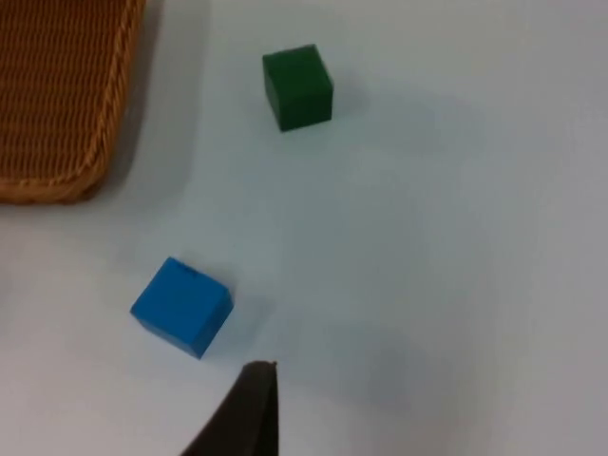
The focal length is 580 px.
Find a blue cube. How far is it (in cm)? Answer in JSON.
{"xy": [181, 305], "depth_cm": 40.2}
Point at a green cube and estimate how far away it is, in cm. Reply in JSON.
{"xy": [297, 85], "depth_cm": 48.0}
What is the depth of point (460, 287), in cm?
45.8
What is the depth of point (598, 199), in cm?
49.3
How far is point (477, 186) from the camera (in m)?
0.497
